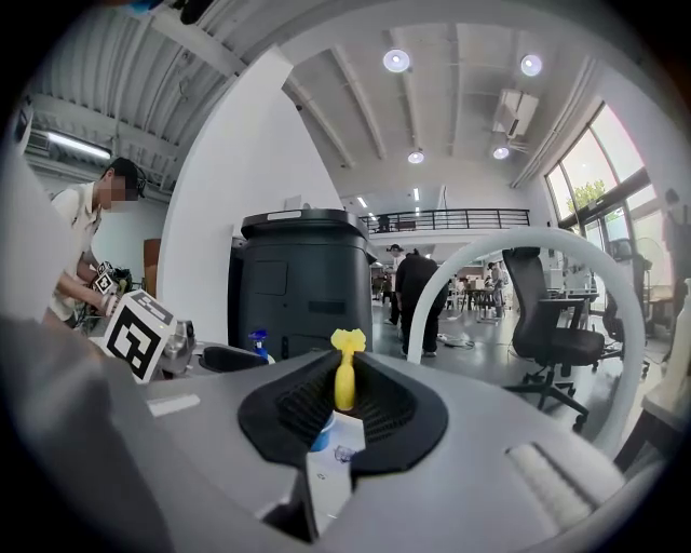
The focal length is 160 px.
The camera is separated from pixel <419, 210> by 5.61 m.
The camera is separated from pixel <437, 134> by 3.68 m.
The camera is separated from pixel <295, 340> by 0.52 m.
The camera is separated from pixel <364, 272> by 0.58 m.
